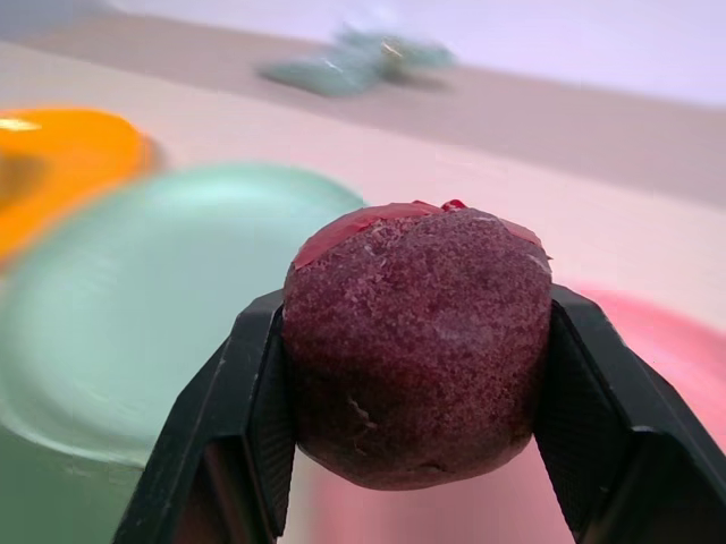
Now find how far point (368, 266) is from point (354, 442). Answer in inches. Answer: 1.1 inches
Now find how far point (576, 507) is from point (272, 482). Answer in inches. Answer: 1.8 inches
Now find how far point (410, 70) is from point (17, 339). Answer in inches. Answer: 17.3 inches
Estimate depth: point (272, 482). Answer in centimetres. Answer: 6.4 centimetres
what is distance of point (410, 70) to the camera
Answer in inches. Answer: 19.4 inches
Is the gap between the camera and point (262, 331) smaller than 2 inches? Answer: no
